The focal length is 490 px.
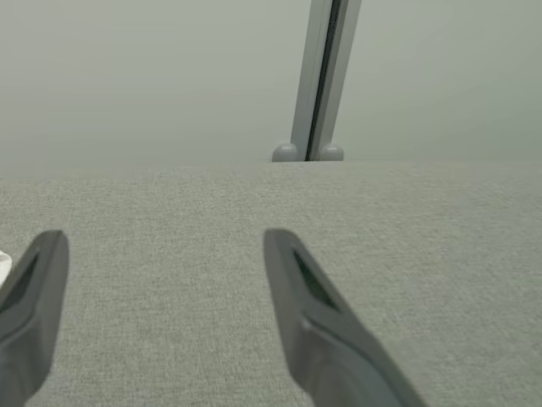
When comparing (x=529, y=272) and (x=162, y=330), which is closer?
(x=162, y=330)

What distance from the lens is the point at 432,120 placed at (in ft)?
2.743

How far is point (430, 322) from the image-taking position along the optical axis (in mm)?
283

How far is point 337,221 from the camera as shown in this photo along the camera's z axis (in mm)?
367

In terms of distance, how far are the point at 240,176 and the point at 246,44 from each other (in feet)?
1.136

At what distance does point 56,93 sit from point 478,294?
0.601m

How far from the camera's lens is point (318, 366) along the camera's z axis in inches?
3.15

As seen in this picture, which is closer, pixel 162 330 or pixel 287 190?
pixel 162 330

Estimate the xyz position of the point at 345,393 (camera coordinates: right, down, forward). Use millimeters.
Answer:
(10, 27, 72)

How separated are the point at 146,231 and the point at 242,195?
9.2cm

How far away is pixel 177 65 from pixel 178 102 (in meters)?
0.054

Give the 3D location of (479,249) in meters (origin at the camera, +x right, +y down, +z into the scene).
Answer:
(0.133, 0.030, 0.350)

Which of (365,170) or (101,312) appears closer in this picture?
(101,312)

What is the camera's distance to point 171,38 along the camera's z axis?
67.7 cm

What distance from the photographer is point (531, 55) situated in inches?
31.89

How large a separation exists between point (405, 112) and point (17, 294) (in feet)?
2.612

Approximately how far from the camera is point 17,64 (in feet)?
2.106

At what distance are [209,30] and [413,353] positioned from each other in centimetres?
54.9

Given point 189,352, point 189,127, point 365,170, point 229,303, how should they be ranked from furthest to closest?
1. point 189,127
2. point 365,170
3. point 229,303
4. point 189,352

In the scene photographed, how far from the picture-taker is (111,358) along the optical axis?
0.231 meters

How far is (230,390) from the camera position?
0.226 metres

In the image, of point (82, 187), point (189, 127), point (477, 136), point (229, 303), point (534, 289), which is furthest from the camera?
point (477, 136)

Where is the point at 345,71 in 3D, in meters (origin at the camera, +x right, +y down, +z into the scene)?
(0.107, -0.194, 0.764)
